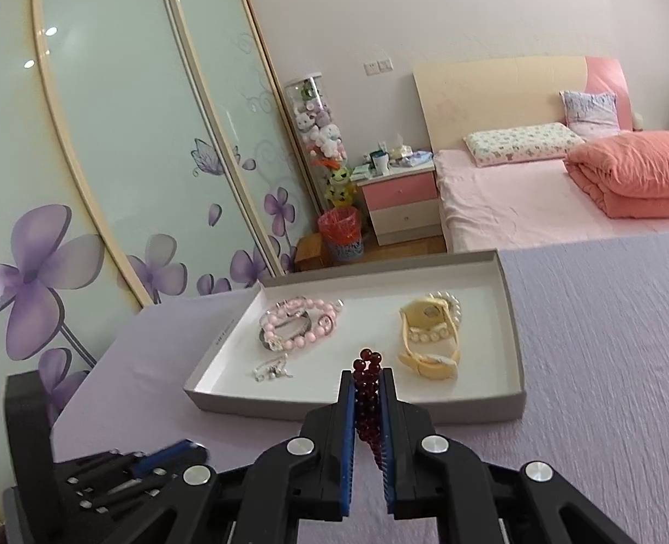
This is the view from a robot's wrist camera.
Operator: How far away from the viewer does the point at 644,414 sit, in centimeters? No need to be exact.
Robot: ~16 cm
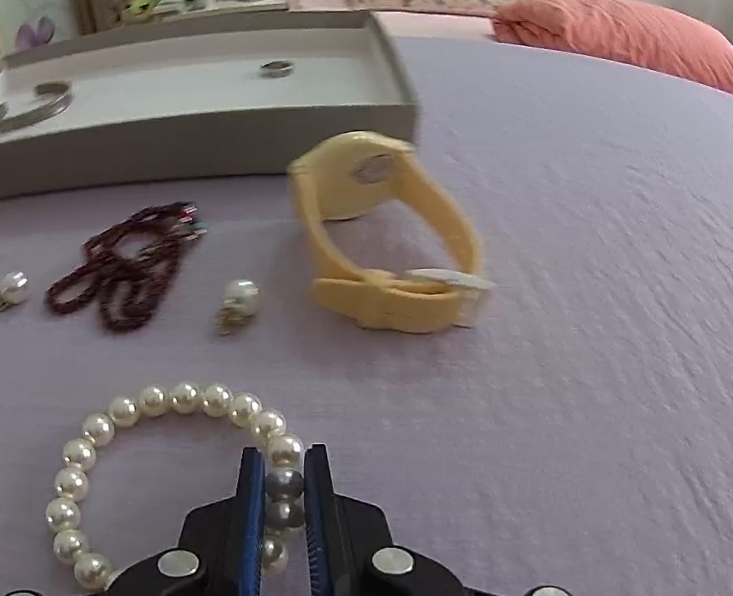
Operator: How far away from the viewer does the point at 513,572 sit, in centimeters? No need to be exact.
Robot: ~11 cm
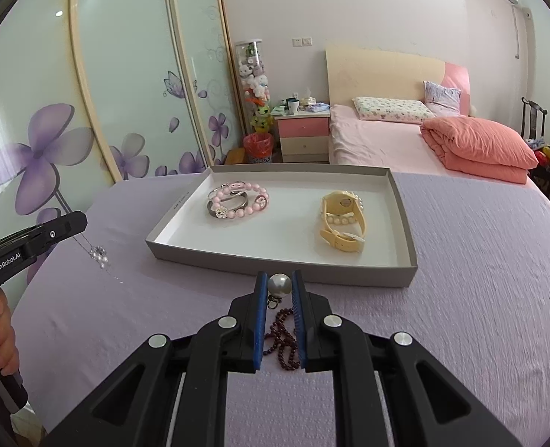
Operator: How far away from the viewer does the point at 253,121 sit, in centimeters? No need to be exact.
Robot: ~198 cm
